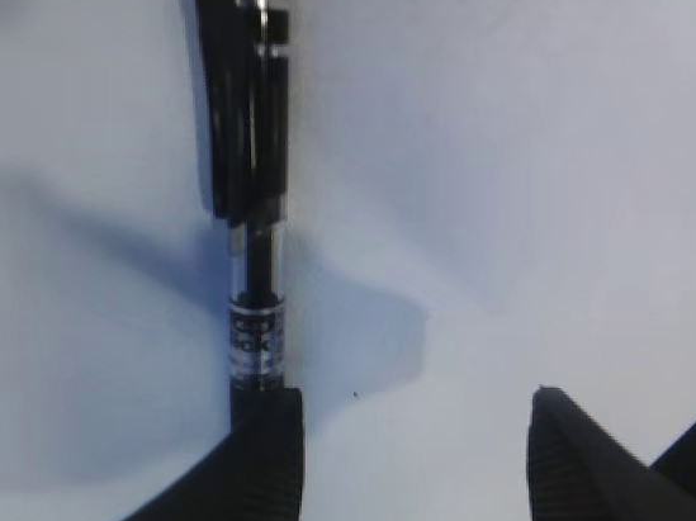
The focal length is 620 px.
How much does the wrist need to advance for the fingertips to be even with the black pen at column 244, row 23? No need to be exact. 12 millimeters
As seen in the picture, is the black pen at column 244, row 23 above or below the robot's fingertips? Above
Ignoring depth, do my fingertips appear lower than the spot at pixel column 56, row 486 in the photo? No
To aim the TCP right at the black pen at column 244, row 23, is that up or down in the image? Up
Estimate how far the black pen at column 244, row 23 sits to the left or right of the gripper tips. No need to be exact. 30 millimeters to the left
